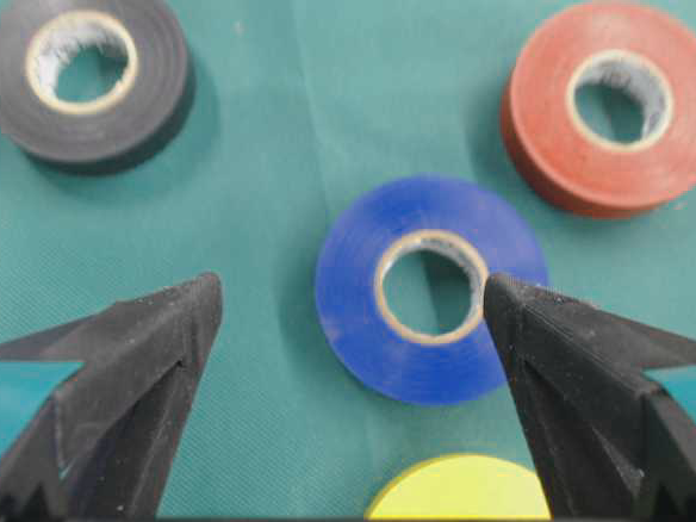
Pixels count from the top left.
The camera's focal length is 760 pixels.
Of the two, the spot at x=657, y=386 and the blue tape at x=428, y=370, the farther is the blue tape at x=428, y=370.
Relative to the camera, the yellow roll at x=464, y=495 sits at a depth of 22.9 centimeters.
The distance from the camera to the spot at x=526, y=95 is 25.7 centimeters.
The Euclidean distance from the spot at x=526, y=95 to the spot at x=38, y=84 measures 16.3 centimeters.
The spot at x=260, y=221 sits 26.3 centimeters from the camera.
